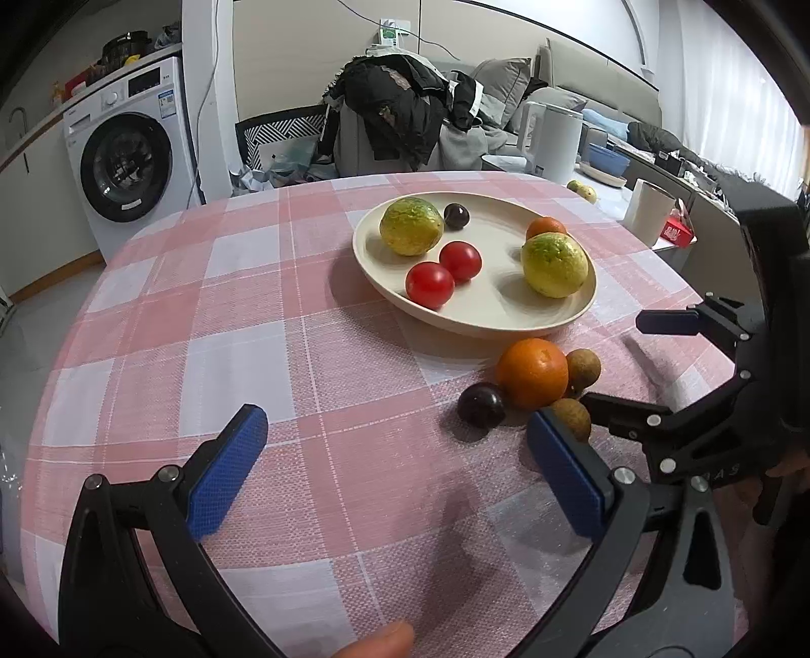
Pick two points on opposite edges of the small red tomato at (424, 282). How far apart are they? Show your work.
Actual size ≈ 3.3 cm
Endpoints: (406, 275), (452, 293)
Apparent size = √((452 - 406)² + (293 - 275)²) = 49 px
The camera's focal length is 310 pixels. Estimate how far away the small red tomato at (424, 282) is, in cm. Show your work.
Depth = focal length · actual size / apparent size = 310 · 3.3 / 49 = 20.9 cm
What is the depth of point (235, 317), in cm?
21.7
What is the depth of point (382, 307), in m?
0.23
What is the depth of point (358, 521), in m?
0.12
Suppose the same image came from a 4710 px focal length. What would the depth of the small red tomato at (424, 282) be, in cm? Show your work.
Depth = focal length · actual size / apparent size = 4710 · 3.3 / 49 = 317.2 cm
